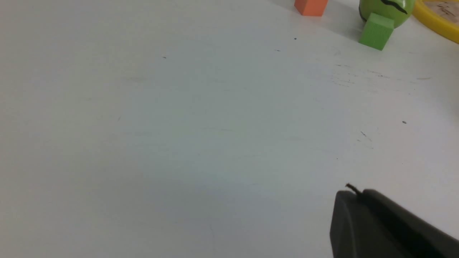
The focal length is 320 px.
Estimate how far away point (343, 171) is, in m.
0.281
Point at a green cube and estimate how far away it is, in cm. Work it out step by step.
Pixel: (377, 31)
Edges: (363, 26), (390, 36)
Size in pixels = sqrt((390 - 363)**2 + (36 - 26)**2) = 29 px
True size ~ 3.9 cm
Distance = focal length * true size / size in pixels = 320 * 3.9 / 29 = 43.0 cm
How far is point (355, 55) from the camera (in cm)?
44.8
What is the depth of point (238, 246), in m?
0.212
